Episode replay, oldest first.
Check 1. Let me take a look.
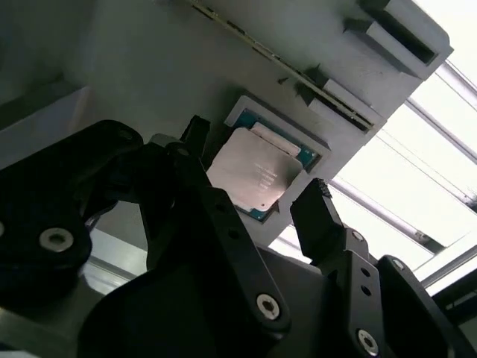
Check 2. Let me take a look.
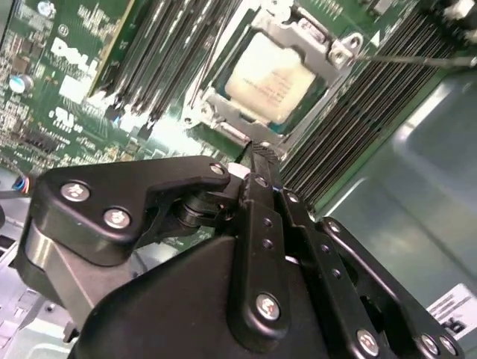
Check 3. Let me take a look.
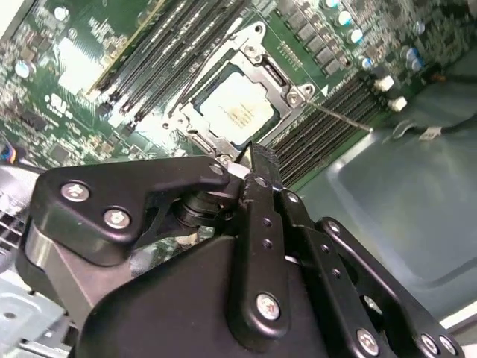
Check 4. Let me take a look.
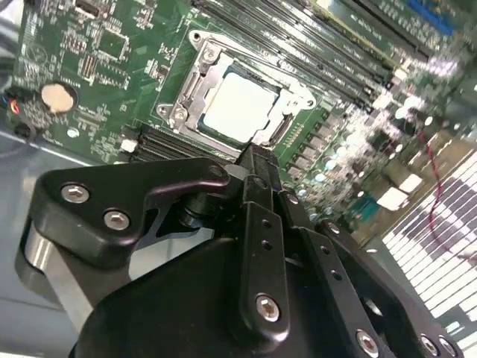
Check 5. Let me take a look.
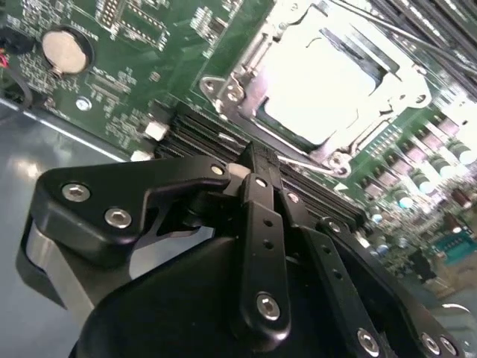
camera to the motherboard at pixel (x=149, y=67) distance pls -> 14.9 centimeters
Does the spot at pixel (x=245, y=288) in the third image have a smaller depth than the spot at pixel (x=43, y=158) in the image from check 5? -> yes
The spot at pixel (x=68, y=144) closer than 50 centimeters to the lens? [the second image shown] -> yes
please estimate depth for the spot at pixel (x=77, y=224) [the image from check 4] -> 6.6 centimeters
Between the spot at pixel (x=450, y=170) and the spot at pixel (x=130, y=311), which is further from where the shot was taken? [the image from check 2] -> the spot at pixel (x=450, y=170)
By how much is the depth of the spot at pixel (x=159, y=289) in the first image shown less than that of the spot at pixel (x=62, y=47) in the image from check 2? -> 9.8 centimeters
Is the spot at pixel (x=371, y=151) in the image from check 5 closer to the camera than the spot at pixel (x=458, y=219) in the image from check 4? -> yes
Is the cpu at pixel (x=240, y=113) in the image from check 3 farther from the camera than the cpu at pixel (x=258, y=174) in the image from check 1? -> yes
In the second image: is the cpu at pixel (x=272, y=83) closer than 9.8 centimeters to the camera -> no
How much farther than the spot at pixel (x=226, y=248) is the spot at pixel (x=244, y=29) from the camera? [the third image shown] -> 10.9 centimeters
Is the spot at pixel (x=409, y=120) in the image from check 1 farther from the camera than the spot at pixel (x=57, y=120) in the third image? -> no
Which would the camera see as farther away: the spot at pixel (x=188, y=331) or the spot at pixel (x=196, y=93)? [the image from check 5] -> the spot at pixel (x=196, y=93)
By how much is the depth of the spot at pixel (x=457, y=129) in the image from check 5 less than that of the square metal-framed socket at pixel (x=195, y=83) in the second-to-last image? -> 4.3 centimeters
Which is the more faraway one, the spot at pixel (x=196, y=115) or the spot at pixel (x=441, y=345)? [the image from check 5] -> the spot at pixel (x=196, y=115)
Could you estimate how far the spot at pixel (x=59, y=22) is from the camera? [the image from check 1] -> 13.8 centimeters
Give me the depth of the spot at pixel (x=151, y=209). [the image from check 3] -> 9.8 centimeters
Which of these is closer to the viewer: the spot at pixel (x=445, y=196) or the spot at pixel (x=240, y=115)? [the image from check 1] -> the spot at pixel (x=240, y=115)
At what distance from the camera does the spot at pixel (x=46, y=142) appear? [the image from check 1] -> 14.1 centimeters
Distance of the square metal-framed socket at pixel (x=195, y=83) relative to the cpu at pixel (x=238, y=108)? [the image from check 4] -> 3.5 centimeters
